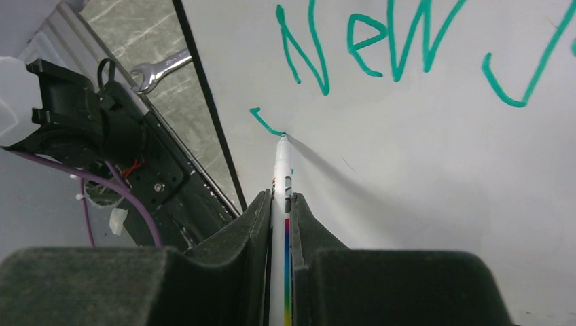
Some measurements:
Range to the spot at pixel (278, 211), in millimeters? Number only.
126

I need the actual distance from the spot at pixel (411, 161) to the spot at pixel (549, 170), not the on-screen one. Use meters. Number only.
0.07

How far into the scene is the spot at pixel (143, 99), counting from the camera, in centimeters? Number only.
41

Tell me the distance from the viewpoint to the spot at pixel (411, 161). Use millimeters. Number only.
173

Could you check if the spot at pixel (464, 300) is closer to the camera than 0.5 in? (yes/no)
No.

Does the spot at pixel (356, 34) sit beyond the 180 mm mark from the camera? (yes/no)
No.

